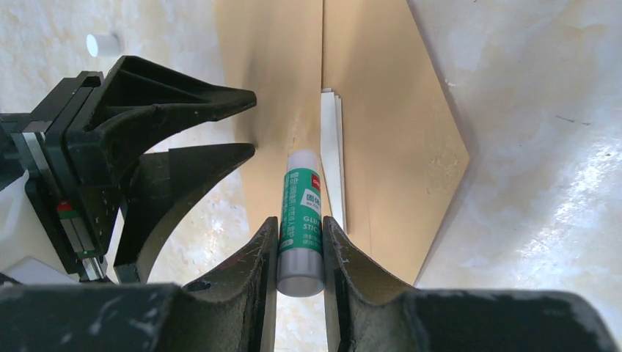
For the log: distance between the spot at pixel (369,273) and the spot at pixel (144,198) in mm? 149
How far is the spot at pixel (405,159) from me, looking through this camera in mm? 180
Give an estimate of the distance between the spot at pixel (439,242) and the spot at pixel (546,232). (Unit: mm) 52
Find the distance between the spot at pixel (405,159) and the spot at pixel (390,64). (Unit: mm) 53
Depth to the spot at pixel (390,64), please. (Unit: mm) 170
Would you say the spot at pixel (369,273) or the spot at pixel (546,232) is farther from the camera? spot at pixel (546,232)
